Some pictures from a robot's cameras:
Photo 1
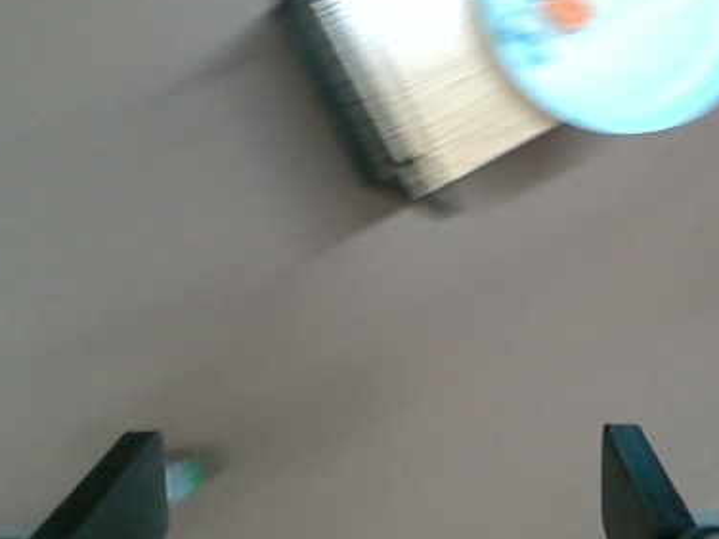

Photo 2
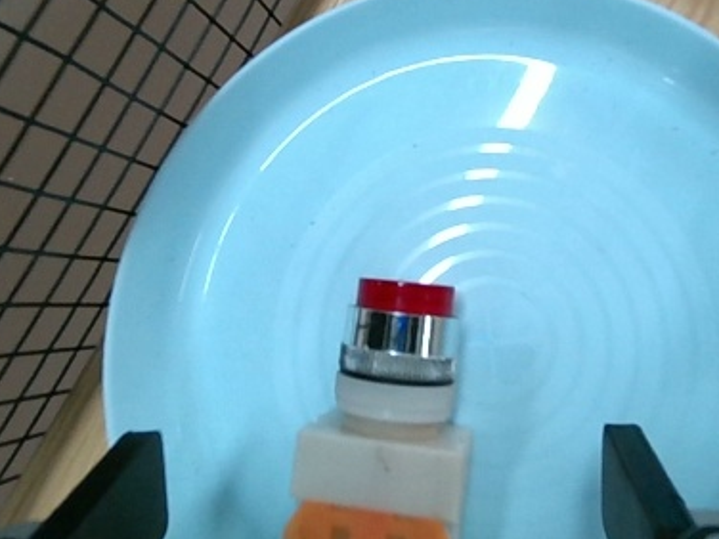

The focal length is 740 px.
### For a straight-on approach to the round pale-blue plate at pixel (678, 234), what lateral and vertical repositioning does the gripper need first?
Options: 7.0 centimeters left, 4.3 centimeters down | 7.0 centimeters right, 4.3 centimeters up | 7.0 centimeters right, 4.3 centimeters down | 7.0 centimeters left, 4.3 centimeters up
7.0 centimeters right, 4.3 centimeters up

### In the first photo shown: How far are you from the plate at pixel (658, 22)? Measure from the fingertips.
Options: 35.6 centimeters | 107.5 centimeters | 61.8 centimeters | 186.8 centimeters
35.6 centimeters

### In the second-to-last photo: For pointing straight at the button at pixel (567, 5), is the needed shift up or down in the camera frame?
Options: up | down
up

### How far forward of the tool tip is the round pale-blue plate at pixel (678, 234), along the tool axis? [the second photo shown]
2.2 centimeters.

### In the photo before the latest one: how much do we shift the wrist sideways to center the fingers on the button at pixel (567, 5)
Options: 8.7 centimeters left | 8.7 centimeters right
8.7 centimeters right

